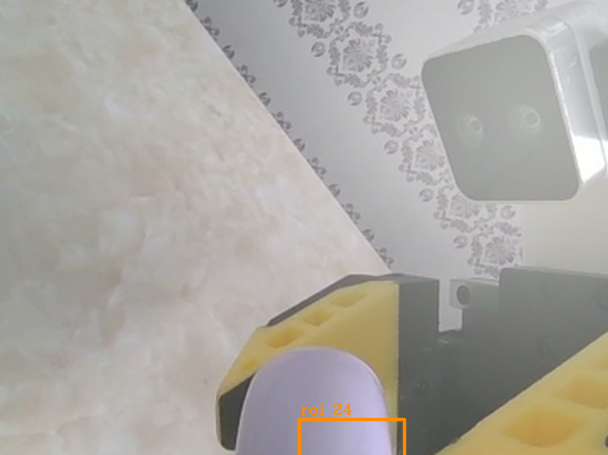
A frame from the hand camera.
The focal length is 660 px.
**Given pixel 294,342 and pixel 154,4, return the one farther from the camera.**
pixel 154,4

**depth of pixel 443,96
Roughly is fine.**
171 millimetres

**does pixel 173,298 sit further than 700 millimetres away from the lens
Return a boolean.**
false

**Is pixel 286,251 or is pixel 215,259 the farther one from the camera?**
pixel 286,251

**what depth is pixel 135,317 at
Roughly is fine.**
356 millimetres

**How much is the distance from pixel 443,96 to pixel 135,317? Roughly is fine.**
239 millimetres

